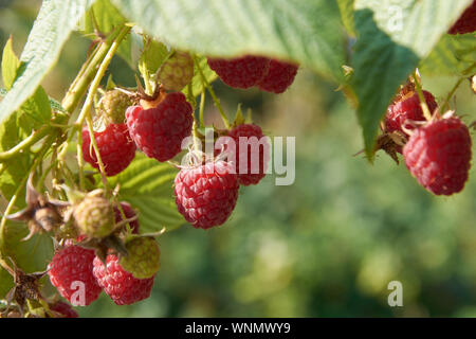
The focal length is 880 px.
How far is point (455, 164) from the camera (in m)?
0.25
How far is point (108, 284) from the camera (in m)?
0.28
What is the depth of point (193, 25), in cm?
21.2
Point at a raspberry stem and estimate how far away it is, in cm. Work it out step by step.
Pixel: (212, 93)
Edges: (194, 55), (229, 128)
Size in pixels = sqrt((229 - 194)^2 + (128 - 55)^2) = 81 px
Physical size: about 2.8 cm
Distance from the camera = focal length * physical size / size in pixels = 880 * 2.8 / 81 = 30.4 cm
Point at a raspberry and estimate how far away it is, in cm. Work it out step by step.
Pixel: (440, 156)
Edges: (438, 194), (441, 119)
Size in pixels = sqrt((441 - 438)^2 + (194 - 119)^2) = 75 px
Physical size: about 2.2 cm
Distance from the camera = focal length * physical size / size in pixels = 880 * 2.2 / 75 = 25.8 cm
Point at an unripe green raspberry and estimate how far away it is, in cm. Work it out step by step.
Pixel: (94, 216)
Edges: (85, 197), (104, 236)
Size in pixels = sqrt((104 - 85)^2 + (236 - 197)^2) = 43 px
Physical size: about 1.2 cm
Distance from the camera = focal length * physical size / size in pixels = 880 * 1.2 / 43 = 24.6 cm
